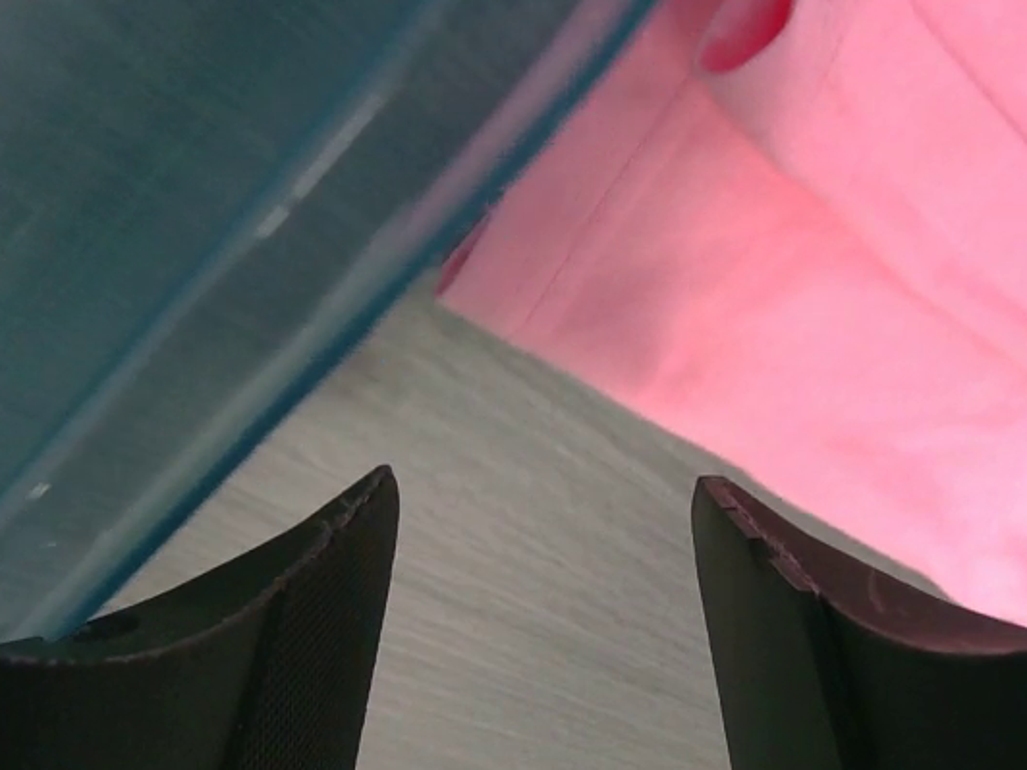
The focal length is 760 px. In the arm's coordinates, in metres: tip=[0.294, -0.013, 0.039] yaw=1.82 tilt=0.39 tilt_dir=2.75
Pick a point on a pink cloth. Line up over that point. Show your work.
Pink cloth: pixel (850, 234)
Spot straight below the gripper: (521, 407)
Error right in the image ≈ 0.074 m
Error up in the image ≈ 0.036 m
Image right, in the arm's axes = (cos(yaw), sin(yaw)) = (cos(1.82), sin(1.82)) = (-0.247, 0.969)
Image up, in the arm's axes = (-sin(yaw), cos(yaw)) = (-0.969, -0.247)
Move = error right × image right + error up × image up = 0.074 × (-0.247, 0.969) + 0.036 × (-0.969, -0.247) = (-0.053, 0.063) m
New position = tip + move = (0.294, -0.013) + (-0.053, 0.063) = (0.241, 0.050) m
Length of the move = √((-0.053)² + 0.063²) = 0.082 m
Lined up already (within 0.02 m)? 0.082 ≥ 0.02, so no
